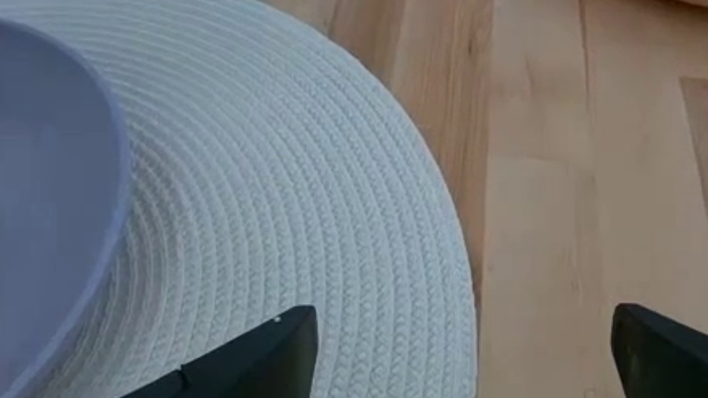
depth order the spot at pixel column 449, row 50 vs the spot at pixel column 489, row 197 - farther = The spot at pixel column 449, row 50
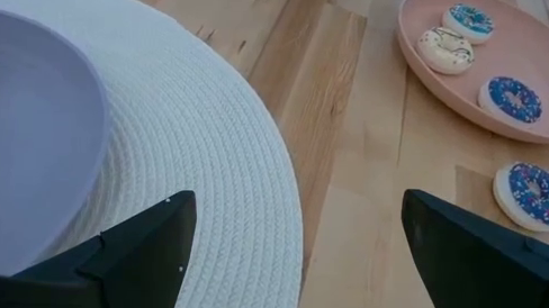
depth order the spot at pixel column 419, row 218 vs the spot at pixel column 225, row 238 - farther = The spot at pixel column 225, row 238
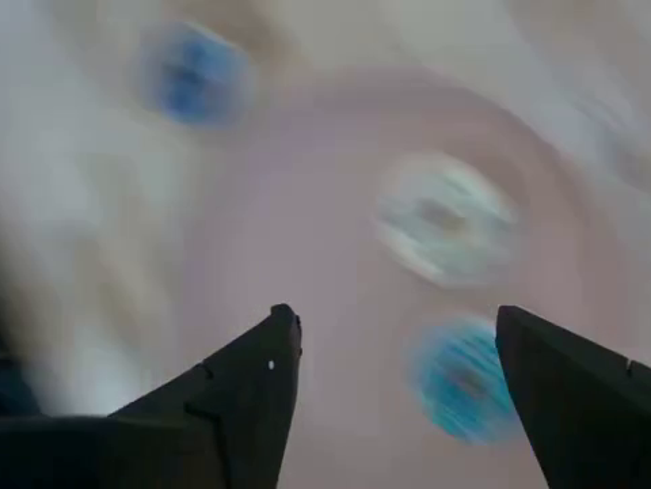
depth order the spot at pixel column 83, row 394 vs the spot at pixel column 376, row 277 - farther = The spot at pixel column 83, row 394
